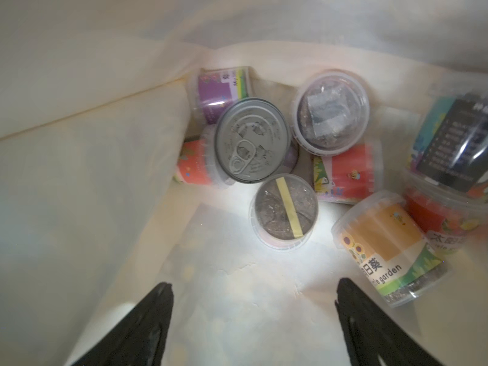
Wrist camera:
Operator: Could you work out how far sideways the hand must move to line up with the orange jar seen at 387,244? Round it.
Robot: Around 10cm to the right.
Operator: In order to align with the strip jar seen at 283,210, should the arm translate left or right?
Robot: Easy: right.
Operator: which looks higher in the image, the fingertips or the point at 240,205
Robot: In the image, the point at 240,205 appears higher than the fingertips.
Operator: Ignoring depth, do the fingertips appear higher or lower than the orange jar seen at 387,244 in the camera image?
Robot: In the camera image, the fingertips appear lower than the orange jar seen at 387,244.
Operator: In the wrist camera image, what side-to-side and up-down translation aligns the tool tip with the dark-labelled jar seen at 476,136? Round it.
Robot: 13cm to the right and 5cm up in the tool frame.
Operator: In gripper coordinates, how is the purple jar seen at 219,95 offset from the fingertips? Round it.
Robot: Roughly 4cm to the left, 6cm up and 17cm forward.
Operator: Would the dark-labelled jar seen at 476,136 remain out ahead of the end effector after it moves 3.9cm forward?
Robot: Yes.
